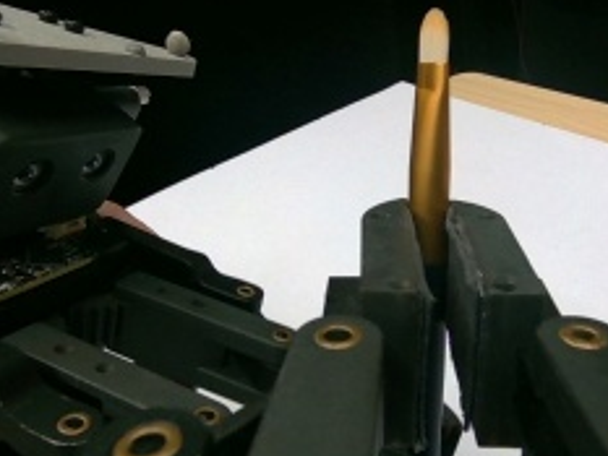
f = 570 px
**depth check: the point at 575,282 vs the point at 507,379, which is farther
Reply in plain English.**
The point at 575,282, I'd say.

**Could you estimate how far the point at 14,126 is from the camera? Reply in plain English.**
The point at 14,126 sits about 12.7 cm away.

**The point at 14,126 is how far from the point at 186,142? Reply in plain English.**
Estimated: 113.2 cm.

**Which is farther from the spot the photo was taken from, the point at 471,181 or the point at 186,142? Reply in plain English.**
The point at 186,142, I'd say.

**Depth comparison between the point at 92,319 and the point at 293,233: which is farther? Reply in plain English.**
It would be the point at 293,233.

